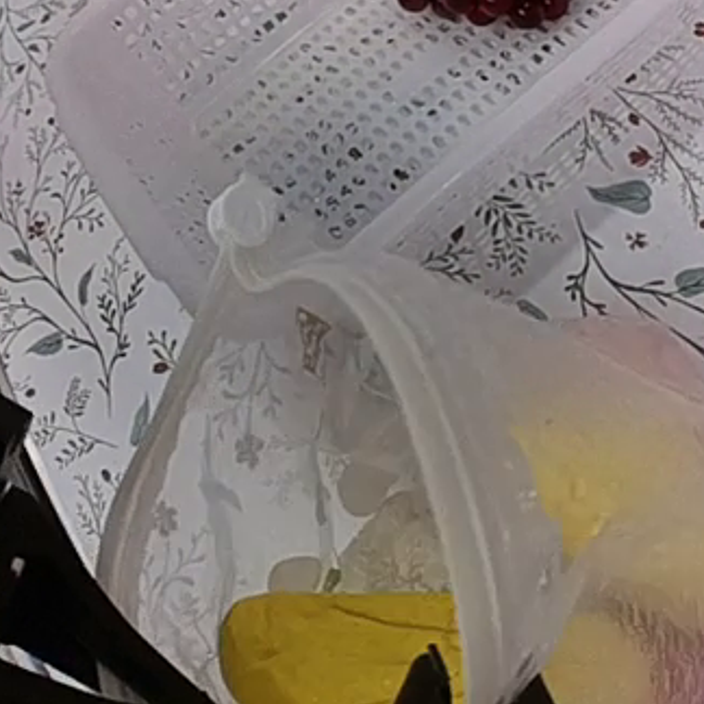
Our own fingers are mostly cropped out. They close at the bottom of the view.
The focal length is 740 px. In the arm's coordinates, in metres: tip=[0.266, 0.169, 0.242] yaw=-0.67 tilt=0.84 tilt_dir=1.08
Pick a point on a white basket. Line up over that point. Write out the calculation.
White basket: pixel (220, 66)
Spot straight below the gripper: (571, 610)
Error right in the picture ~ -0.199 m
Error up in the picture ~ 0.322 m
Picture right, in the arm's axes = (cos(yaw), sin(yaw)) = (cos(-0.67), sin(-0.67)) = (0.784, -0.621)
Picture up, in the arm's axes = (-sin(yaw), cos(yaw)) = (0.621, 0.784)
Move = error right * picture right + error up * picture up = -0.199 * (0.784, -0.621) + 0.322 * (0.621, 0.784) = (0.044, 0.376) m
Goal = tip + move = (0.266, 0.169) + (0.044, 0.376) = (0.310, 0.545) m
Length of the move = sqrt(0.044**2 + 0.376**2) = 0.379 m
Lined up before moving (within 0.02 m)? 0.379 >= 0.02, so no
